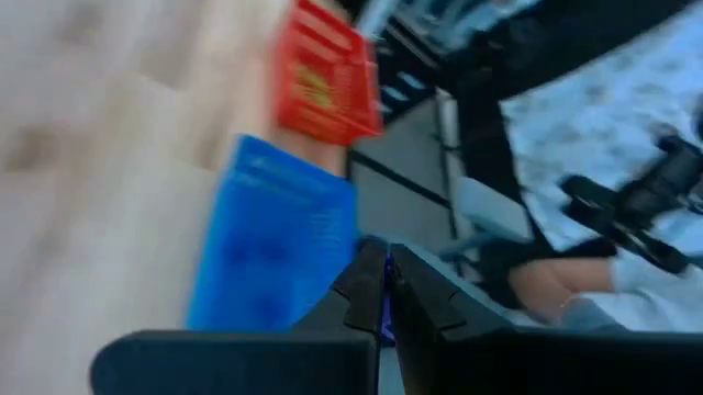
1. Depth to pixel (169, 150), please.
around 11.2 inches
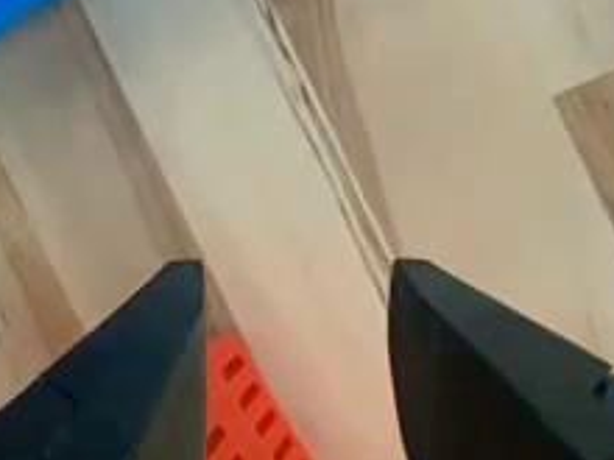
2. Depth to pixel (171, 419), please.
around 3.0 inches
